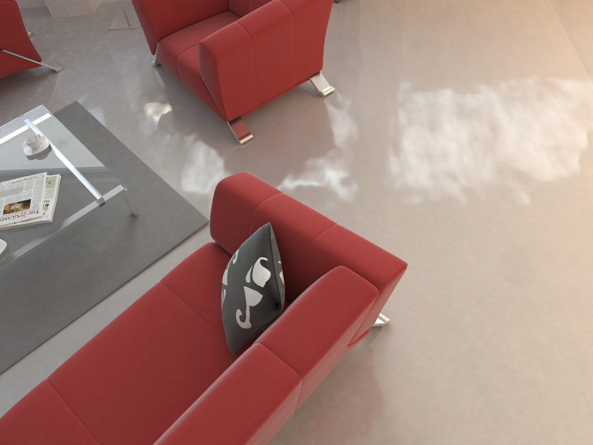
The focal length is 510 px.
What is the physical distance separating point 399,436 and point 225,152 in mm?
2035

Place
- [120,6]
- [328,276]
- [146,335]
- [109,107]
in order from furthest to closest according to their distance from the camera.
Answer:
1. [120,6]
2. [109,107]
3. [146,335]
4. [328,276]

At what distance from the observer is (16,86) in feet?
13.4

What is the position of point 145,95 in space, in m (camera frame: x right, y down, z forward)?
(-1.13, -0.95, 3.84)

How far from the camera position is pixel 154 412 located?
197cm

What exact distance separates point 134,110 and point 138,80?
0.36 meters

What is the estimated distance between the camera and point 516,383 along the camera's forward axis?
2.29m

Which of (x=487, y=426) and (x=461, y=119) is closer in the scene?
(x=487, y=426)

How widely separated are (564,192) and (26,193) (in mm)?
3021

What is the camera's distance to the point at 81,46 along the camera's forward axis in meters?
4.36

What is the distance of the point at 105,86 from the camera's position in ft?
13.0

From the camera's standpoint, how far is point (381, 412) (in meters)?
2.26

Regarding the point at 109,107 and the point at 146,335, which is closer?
the point at 146,335

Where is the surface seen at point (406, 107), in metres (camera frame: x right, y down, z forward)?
(0.75, -0.78, 3.50)

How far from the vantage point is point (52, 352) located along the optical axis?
259 centimetres

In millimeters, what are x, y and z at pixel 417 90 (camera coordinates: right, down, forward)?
(846, -927, 3599)

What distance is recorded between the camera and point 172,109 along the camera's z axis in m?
3.72

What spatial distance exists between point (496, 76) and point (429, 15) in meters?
0.91

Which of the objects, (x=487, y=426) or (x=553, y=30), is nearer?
(x=487, y=426)

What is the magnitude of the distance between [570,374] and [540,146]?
1.46 meters

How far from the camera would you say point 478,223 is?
112 inches

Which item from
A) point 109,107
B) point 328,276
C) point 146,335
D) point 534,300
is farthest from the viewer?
point 109,107

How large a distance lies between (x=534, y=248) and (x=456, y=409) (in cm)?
100
